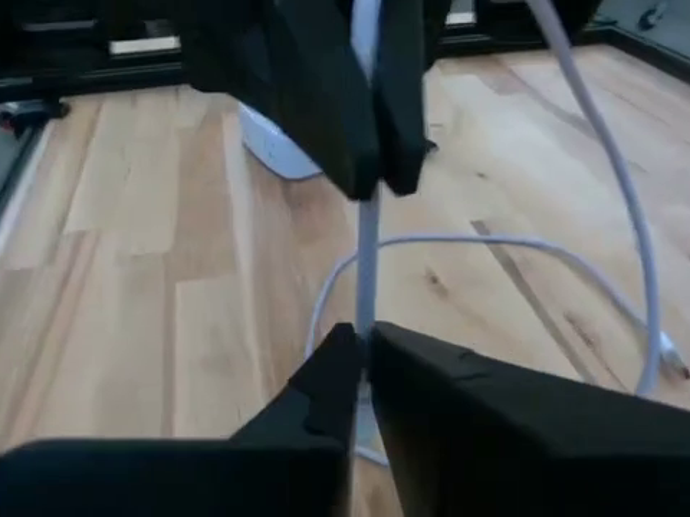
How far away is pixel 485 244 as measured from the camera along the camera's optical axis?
37.4 cm

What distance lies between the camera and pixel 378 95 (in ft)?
0.297

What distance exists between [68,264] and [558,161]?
0.459 m

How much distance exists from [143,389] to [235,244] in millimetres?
143

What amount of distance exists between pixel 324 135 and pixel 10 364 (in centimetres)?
27.9

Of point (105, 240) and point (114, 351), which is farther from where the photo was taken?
point (105, 240)

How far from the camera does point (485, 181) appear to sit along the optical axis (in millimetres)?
448

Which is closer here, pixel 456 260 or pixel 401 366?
pixel 401 366

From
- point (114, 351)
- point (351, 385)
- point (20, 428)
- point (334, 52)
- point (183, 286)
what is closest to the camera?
point (351, 385)

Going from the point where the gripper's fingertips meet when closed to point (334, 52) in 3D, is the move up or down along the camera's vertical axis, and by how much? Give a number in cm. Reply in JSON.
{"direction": "up", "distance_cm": 6.0}

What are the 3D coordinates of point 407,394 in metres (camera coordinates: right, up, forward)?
(0.010, -0.022, 0.077)

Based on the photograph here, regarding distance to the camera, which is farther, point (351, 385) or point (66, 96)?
point (66, 96)

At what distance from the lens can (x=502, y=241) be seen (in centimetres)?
37.7

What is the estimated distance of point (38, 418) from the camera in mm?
239

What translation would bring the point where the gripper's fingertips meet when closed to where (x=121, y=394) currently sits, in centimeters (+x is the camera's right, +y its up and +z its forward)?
(-12.8, -5.7, 14.3)

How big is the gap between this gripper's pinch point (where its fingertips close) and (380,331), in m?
0.013

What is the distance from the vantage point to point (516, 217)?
0.404 m

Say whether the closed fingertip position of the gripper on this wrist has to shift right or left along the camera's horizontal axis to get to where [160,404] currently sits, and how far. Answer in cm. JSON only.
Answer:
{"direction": "left", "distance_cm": 10.4}

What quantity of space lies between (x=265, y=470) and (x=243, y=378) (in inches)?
9.62

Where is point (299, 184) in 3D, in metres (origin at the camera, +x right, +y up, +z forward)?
(-0.044, 0.070, 0.441)

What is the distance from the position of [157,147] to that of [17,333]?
0.268 metres

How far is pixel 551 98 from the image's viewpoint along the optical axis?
610mm

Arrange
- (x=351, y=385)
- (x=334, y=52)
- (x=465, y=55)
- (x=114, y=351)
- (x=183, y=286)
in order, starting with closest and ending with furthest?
1. (x=351, y=385)
2. (x=334, y=52)
3. (x=114, y=351)
4. (x=183, y=286)
5. (x=465, y=55)

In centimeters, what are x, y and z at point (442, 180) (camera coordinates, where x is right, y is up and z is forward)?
(9.1, 7.4, 45.0)

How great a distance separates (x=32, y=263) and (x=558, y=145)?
508mm

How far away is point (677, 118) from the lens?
0.558 metres

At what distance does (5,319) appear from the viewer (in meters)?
0.295
